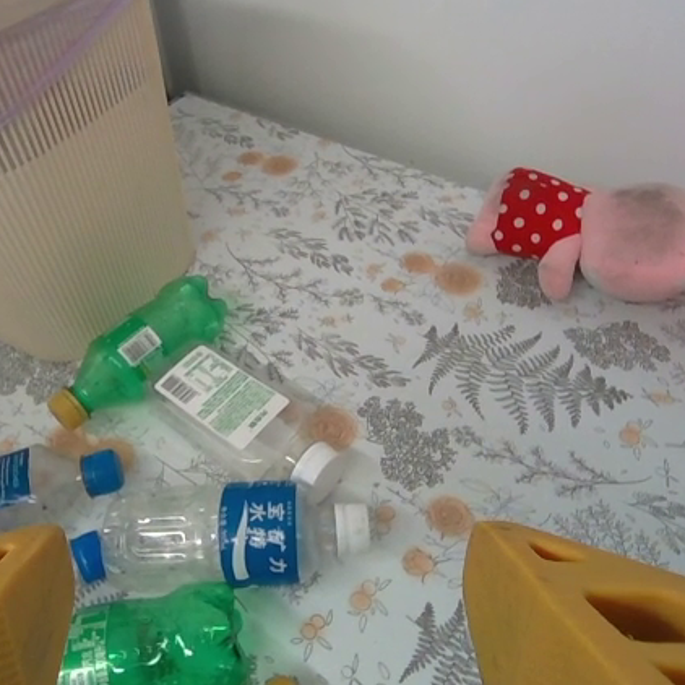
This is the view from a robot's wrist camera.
Query: Between the claim that the green soda bottle @ (142, 653) is further left than the white cap @ (351, 515) and the claim that the white cap @ (351, 515) is further left than the green soda bottle @ (142, 653), which is mistaken, the first claim or the second claim?
Result: the second claim
Query: Which direction, right or left from the camera's perspective, does the white cap @ (351, 515) travel if someone pushes it directly toward the green soda bottle @ (142, 653)?
Result: left
Query: If a banner gradually covered the image from the bottom up, which of the white cap @ (351, 515) or the green soda bottle @ (142, 653) would be hidden first?
Result: the green soda bottle
